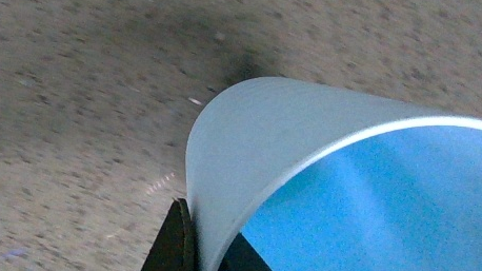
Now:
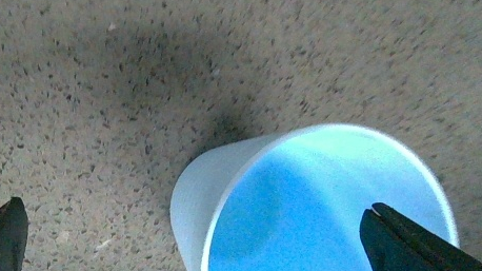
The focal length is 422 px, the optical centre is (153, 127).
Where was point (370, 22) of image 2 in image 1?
out of view
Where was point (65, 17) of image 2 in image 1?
[174, 22]
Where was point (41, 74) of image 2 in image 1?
[145, 83]
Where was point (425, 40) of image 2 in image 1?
out of view
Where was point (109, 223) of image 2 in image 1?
hidden
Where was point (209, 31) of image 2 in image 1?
[324, 46]
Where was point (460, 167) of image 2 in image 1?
out of view
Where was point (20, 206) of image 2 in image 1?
on the gripper
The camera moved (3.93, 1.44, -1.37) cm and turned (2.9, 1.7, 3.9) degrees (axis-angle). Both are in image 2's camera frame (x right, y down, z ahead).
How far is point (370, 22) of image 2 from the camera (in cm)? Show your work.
Match in image 1: out of view, so can't triangulate
Depth ≈ 21.3 cm
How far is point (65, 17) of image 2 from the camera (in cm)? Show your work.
Match in image 1: (174, 22)
Lens distortion: small
Corrected for the turn = (174, 22) rotated by (-2.9, -1.7, -3.9) degrees = (155, 44)
Shift in x = 155 − 65 = 90 px
Pixels from centre = 155 − 153 = 2 px
Depth = (focal length × move right − pixels from centre × move ahead) ÷ shift = (422 × 3.93 − 2 × (-1.37)) ÷ 90 = (1658.46 − (-2.74)) ÷ 90 = 1661.2 ÷ 90 = 18.5 cm
